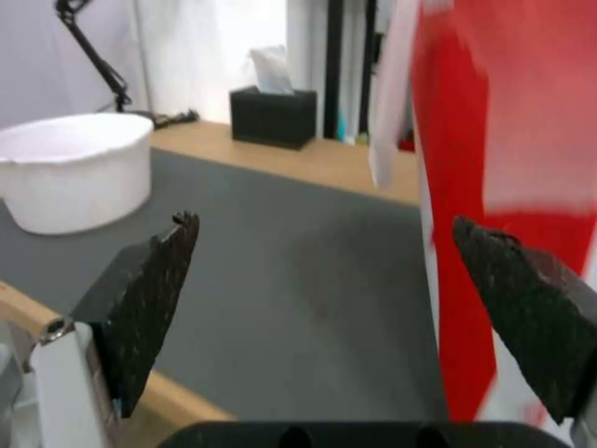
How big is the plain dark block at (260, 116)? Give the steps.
Real span ≈ 22.0 cm
Edges: (231, 114), (315, 120)
Apparent span = √((315 - 231)² + (120 - 114)²) = 84 px
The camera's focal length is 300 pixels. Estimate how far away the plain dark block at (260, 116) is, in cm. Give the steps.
Distance = focal length · real span / apparent span = 300 · 22.0 / 84 = 78.6 cm
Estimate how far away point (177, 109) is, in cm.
103.8
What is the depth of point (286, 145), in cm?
76.6
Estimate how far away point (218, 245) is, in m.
0.458
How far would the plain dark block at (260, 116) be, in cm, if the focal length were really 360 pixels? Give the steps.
Distance = focal length · real span / apparent span = 360 · 22.0 / 84 = 94.3 cm
